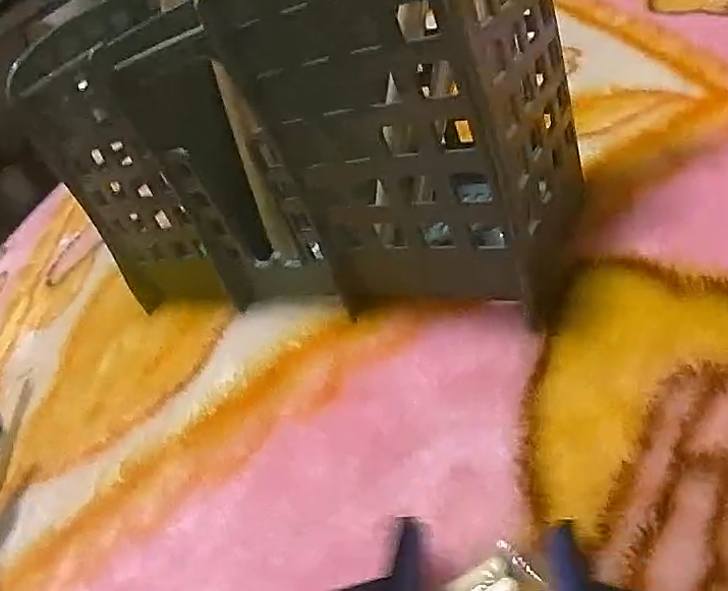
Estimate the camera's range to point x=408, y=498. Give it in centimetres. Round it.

14 cm

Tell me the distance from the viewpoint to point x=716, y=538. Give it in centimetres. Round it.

10 cm

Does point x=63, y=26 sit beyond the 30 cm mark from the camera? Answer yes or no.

no

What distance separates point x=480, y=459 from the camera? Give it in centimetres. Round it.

14 cm

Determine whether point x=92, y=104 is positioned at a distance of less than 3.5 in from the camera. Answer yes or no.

no

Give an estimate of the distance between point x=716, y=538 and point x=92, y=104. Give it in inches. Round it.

8 in

